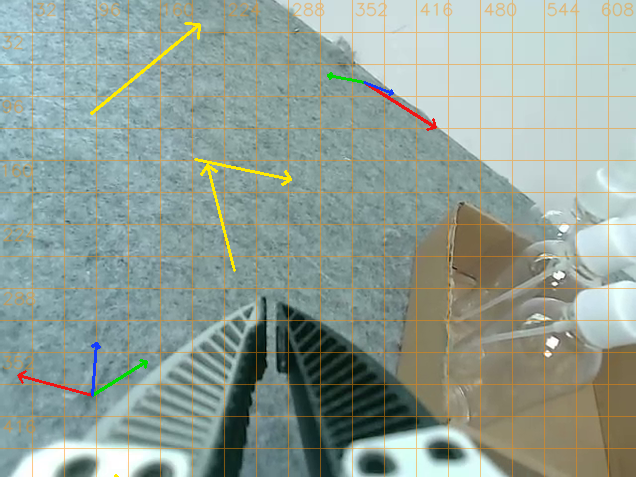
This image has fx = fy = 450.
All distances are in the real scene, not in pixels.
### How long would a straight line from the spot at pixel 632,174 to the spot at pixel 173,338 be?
About 21.8 centimetres.

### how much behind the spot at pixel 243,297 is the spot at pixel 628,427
About 4.4 centimetres.

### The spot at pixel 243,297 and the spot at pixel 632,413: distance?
About 25.3 centimetres.

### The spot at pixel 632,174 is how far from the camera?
About 20.2 centimetres.

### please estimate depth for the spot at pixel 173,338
About 20.2 centimetres.

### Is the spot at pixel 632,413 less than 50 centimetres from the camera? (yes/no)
Yes.

